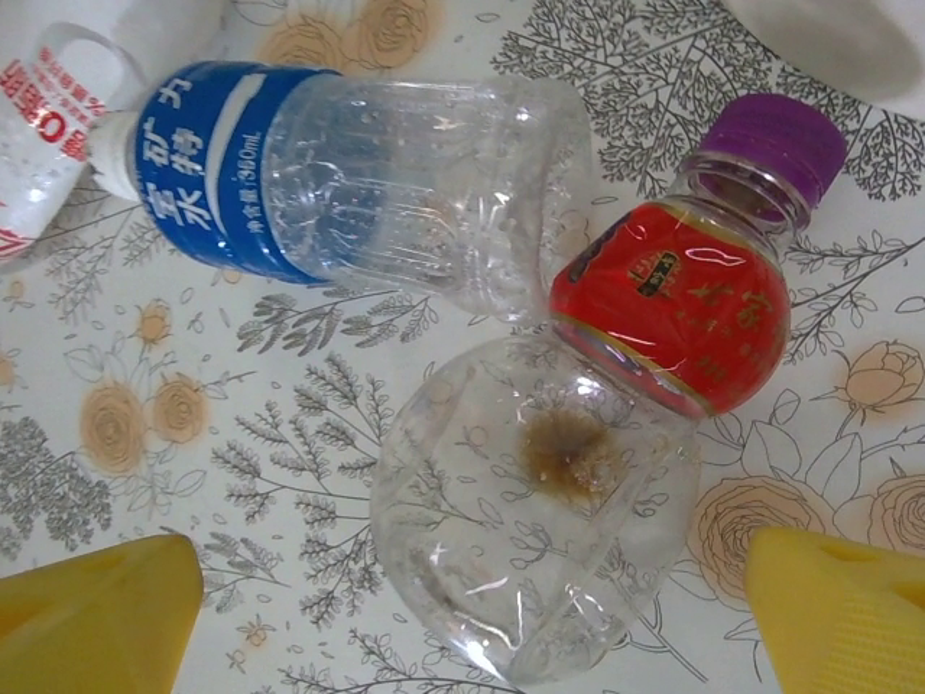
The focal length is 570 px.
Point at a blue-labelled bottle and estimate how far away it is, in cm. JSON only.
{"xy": [291, 174], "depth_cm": 14.4}
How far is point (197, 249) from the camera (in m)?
0.17
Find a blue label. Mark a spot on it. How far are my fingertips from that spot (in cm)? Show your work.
Where the fingertips would meet: pixel (473, 561), depth ≈ 9.3 cm
Blue label: pixel (204, 123), depth ≈ 14.6 cm
Forward = object depth − fingertip depth = 14.6 − 9.3 = 5.3 cm
Right of the fingertips ≈ -7.0 cm
Down from the fingertips ≈ -9.4 cm
Total distance = √(forward² + right² + down²) = √(5.3² + (-7.0)² + (-9.4)²) = 12.9 cm
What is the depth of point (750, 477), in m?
0.16
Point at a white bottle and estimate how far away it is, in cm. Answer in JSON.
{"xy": [78, 58], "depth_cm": 19.1}
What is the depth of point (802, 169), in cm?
12.6
